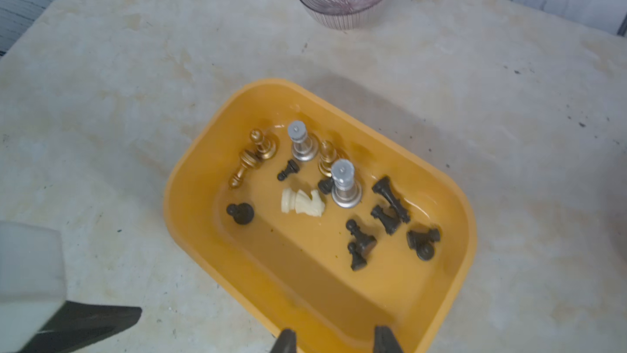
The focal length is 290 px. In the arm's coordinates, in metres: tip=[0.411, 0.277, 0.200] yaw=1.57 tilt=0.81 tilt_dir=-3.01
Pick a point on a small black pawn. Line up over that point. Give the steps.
Small black pawn: at (241, 210)
Spot straight below the gripper: (365, 294)
Offset right in the image ≈ -0.121 m
Offset up in the image ≈ 0.070 m
Image right, in the arm's axes = (cos(yaw), sin(yaw)) = (cos(1.57), sin(1.57)) = (0.001, 1.000)
Image up, in the arm's axes = (-sin(yaw), cos(yaw)) = (-1.000, 0.001)
Move = offset right × image right + offset up × image up = -0.121 × (0.001, 1.000) + 0.070 × (-1.000, 0.001) = (-0.070, -0.121) m
Goal = tip + move = (0.411, 0.277) + (-0.070, -0.121) = (0.341, 0.156) m
Length of the move = √((-0.070)² + (-0.121)²) = 0.140 m
Lined up to begin with (within 0.02 m)? 0.140 ≥ 0.02, so no
